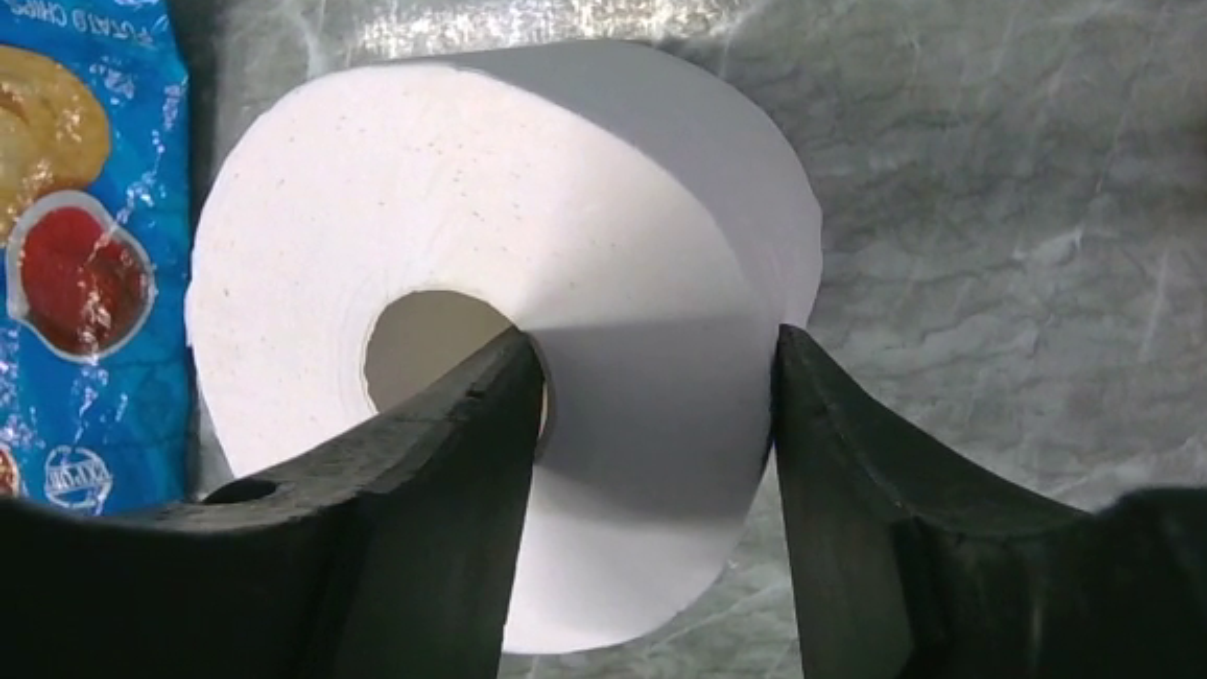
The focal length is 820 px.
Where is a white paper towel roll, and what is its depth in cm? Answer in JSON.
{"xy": [596, 191], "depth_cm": 12.5}
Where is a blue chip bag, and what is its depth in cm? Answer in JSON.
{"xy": [95, 170], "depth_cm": 25.8}
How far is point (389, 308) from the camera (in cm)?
13.9
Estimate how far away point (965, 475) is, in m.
0.081
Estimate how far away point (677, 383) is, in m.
0.131
